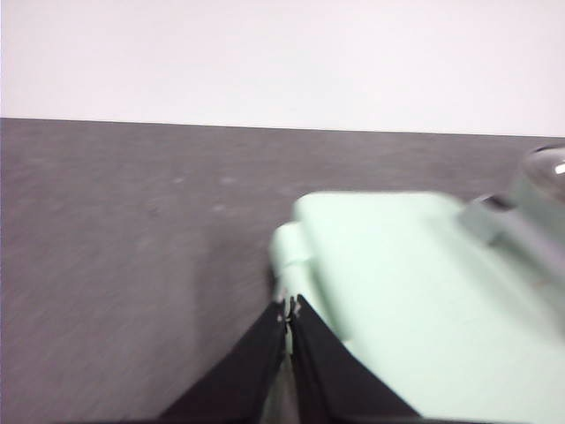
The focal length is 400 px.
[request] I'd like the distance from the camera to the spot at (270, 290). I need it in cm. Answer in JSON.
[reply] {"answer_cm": 38.0}
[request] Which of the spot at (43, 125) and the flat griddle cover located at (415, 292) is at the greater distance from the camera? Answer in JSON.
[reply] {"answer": "spot at (43, 125)"}
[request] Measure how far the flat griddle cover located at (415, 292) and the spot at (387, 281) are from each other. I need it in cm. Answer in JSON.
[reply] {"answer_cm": 2.0}
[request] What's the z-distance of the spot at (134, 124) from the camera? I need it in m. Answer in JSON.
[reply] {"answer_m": 0.666}
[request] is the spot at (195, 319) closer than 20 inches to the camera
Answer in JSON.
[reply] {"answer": true}
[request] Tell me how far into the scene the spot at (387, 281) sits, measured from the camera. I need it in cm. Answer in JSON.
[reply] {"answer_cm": 27.6}
